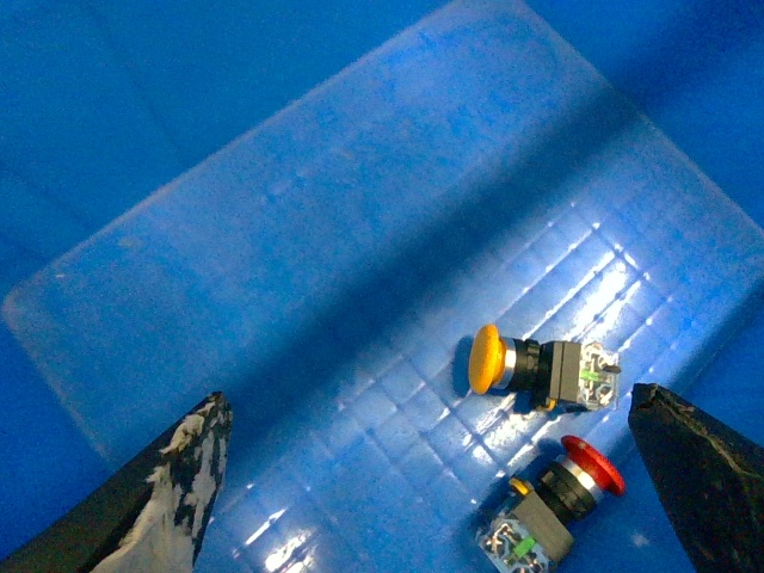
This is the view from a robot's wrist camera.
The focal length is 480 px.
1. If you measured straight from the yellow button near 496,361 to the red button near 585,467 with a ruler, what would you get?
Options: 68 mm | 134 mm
68 mm
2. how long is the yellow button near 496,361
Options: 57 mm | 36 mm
36 mm
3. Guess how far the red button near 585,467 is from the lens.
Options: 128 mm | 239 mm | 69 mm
239 mm
